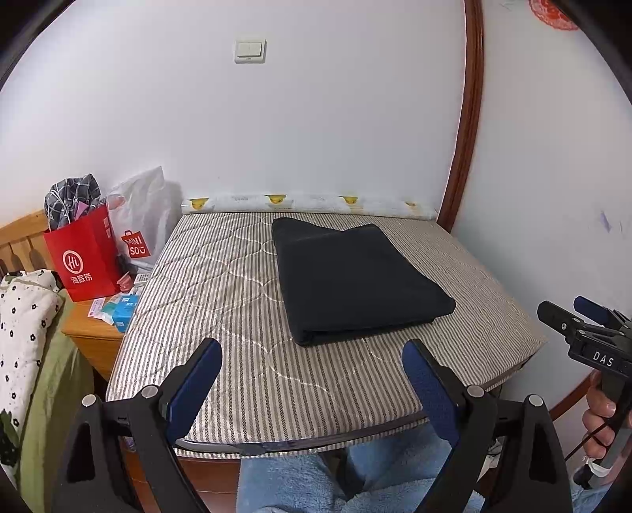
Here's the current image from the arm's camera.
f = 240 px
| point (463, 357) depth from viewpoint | 33.2 centimetres |
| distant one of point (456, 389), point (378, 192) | Point (378, 192) |
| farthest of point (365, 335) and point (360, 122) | Point (360, 122) |
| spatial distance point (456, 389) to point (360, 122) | 77.0 centimetres |
